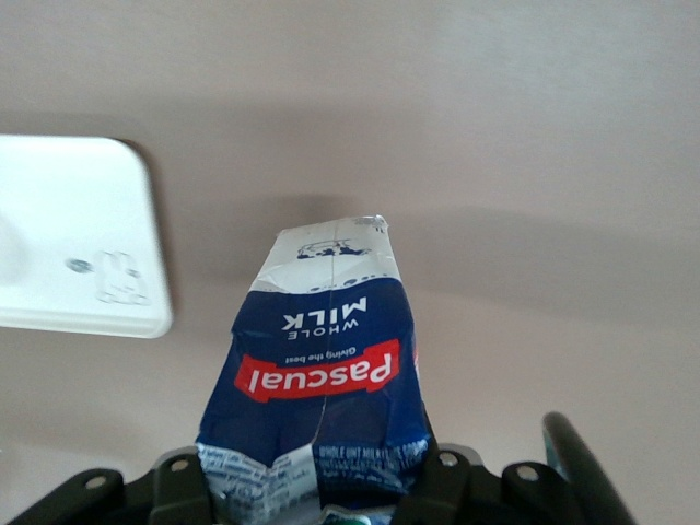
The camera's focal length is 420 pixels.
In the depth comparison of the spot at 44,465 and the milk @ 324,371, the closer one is the milk @ 324,371.
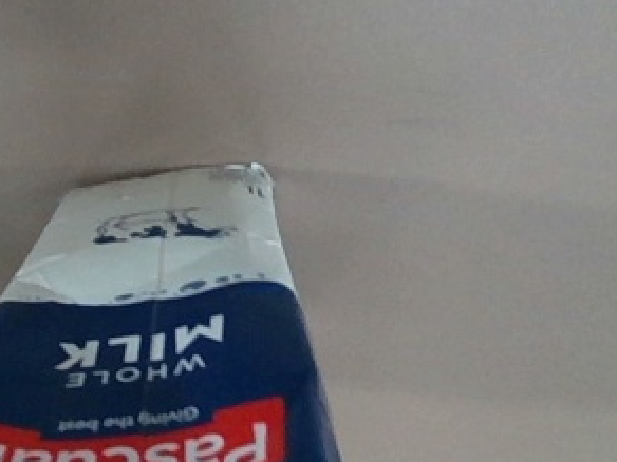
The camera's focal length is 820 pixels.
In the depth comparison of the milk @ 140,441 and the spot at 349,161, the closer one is the milk @ 140,441.
